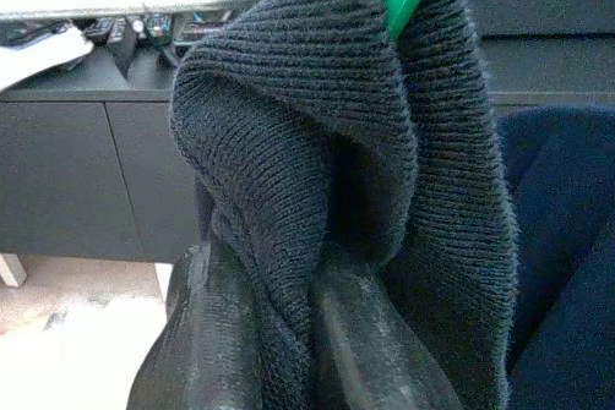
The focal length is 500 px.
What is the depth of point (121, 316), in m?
1.043
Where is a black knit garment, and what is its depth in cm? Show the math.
Pixel: (321, 130)
Endpoints: (238, 255), (506, 194)
Size in pixels = √((506 - 238)² + (255 - 194)²) = 275 px
True size ≈ 3.9 cm
Distance = focal length · true size / size in pixels = 500 · 3.9 / 275 = 7.1 cm
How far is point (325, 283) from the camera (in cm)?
7.1
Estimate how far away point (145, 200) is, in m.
0.773
